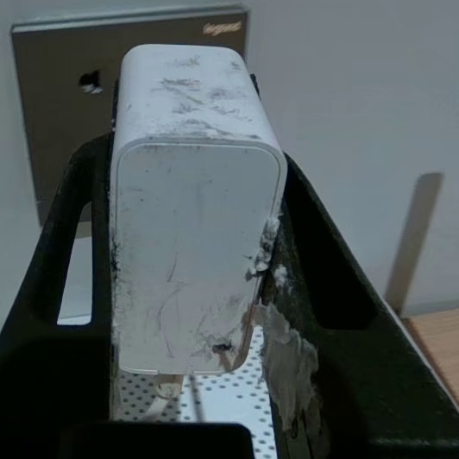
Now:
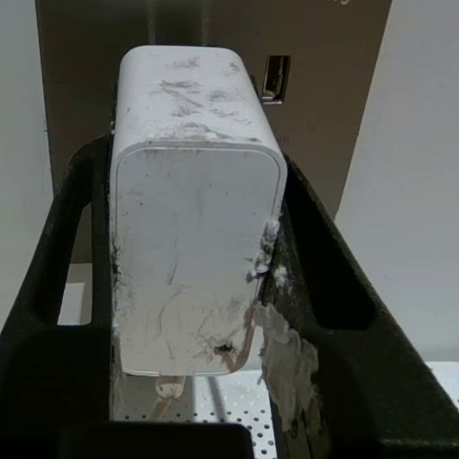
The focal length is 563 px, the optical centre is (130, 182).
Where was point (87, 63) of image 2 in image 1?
[49, 85]
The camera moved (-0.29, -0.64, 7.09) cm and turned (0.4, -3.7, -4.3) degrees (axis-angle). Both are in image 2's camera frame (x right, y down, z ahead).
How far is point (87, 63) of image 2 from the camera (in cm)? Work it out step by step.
In image 1: (49, 85)
Lens distortion: small
Without the rotation = (49, 85) rotated by (-0.4, 3.7, 4.3) degrees = (93, 85)
Parallax in y = 85 - 63 = 22 px
Pixels from centre = 85 - 182 = -97 px
Depth = (focal length * move down - pixels from centre * move ahead) / parallax = (563 * (-0.64) - (-97) * 7.09) / 22 = (-360.32 - (-687.73)) / 22 = 327.41 / 22 = 14.9 cm
